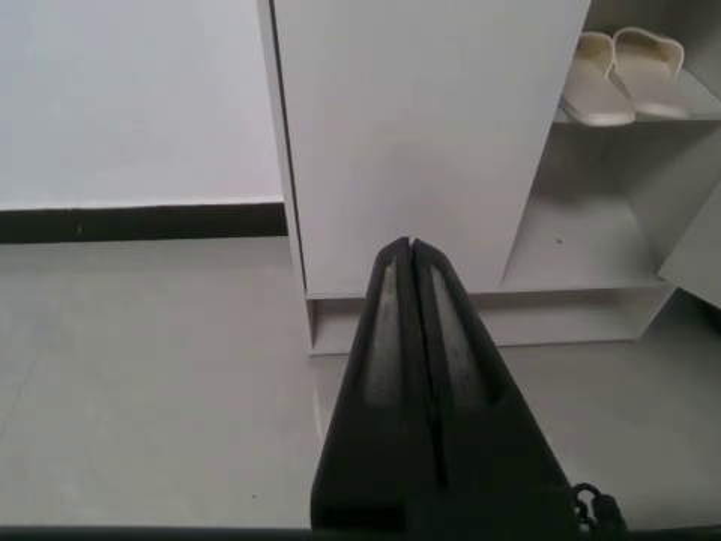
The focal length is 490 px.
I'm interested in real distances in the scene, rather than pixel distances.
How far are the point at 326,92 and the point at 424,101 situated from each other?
3.39 inches

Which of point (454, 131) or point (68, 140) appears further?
point (68, 140)

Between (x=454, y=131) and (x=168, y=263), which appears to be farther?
(x=168, y=263)

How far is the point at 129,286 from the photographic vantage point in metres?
0.831

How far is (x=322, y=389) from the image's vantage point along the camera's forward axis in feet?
2.343

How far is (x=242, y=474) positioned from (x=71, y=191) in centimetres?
54.3

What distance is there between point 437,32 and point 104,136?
577 mm

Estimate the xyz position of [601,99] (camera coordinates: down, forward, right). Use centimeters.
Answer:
(-18.7, 53.7, 26.4)

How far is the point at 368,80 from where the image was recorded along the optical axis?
1.376ft

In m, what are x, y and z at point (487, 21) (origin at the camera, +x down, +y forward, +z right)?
(-0.197, 0.391, 0.101)

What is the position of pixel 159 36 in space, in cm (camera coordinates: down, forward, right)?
(-30.7, 65.6, -26.3)

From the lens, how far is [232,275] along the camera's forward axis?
847 millimetres

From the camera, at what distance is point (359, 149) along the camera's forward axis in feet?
1.541

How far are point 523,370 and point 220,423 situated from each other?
448 millimetres

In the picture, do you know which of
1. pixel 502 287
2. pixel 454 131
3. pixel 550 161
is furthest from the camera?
pixel 550 161

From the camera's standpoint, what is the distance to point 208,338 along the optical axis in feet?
2.513

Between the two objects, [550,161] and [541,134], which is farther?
[550,161]

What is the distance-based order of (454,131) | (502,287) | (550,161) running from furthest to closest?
(550,161), (502,287), (454,131)

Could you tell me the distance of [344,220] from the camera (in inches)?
20.97

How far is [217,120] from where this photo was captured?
749 millimetres

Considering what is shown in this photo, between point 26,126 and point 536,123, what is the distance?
72.0 cm

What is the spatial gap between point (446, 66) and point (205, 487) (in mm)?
558

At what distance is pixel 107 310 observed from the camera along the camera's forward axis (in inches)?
31.45
